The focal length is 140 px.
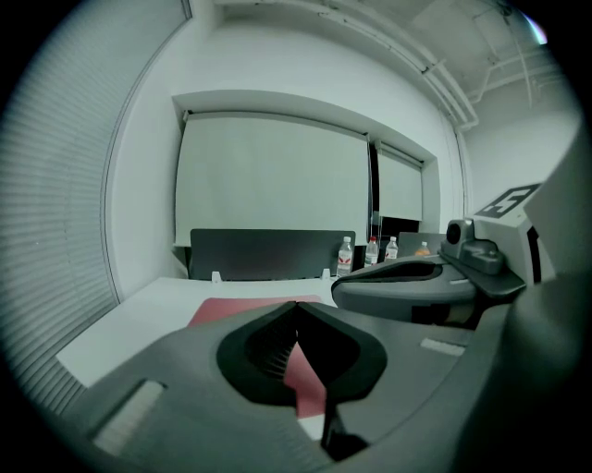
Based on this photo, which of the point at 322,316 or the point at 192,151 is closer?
the point at 322,316

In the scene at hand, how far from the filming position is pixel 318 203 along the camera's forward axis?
861 mm

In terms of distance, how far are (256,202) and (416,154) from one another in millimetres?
1568

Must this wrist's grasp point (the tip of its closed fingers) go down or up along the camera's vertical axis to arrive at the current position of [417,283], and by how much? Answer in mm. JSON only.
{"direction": "up", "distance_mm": 20}

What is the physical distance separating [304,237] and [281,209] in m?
0.262

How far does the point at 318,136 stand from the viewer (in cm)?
81.8

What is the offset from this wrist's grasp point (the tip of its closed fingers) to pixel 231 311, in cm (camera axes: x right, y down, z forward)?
(-21.8, 20.5, 29.7)

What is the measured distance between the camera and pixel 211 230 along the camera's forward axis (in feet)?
1.845

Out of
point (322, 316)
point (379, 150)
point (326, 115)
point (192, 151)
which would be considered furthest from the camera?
point (379, 150)

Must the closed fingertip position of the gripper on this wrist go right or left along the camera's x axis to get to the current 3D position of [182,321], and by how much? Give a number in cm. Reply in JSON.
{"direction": "left", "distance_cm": 35.1}

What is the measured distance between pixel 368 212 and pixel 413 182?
2.482 feet

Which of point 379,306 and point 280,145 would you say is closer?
point 379,306

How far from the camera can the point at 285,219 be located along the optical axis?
0.824 metres

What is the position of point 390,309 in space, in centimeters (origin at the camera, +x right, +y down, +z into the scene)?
(6.1, 4.9, 7.3)

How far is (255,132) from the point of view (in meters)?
0.730

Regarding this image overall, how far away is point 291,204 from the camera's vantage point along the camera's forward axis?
82.4cm

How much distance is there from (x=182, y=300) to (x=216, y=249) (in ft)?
0.836

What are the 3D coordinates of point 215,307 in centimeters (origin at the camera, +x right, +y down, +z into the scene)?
(-27.7, 25.5, 41.6)

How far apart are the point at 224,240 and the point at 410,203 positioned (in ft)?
5.143

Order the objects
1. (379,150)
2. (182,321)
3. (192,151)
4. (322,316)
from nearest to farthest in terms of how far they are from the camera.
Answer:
(322,316) < (182,321) < (192,151) < (379,150)

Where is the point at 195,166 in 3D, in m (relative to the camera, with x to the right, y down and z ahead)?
(-0.582, -0.396, 0.674)

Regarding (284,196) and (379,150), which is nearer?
(284,196)

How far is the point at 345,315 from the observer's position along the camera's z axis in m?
0.073

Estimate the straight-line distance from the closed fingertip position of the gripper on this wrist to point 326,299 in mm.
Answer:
461

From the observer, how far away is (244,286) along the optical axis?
0.585 meters

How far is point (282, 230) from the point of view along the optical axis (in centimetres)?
62.6

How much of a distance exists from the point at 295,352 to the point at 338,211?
81.1 cm
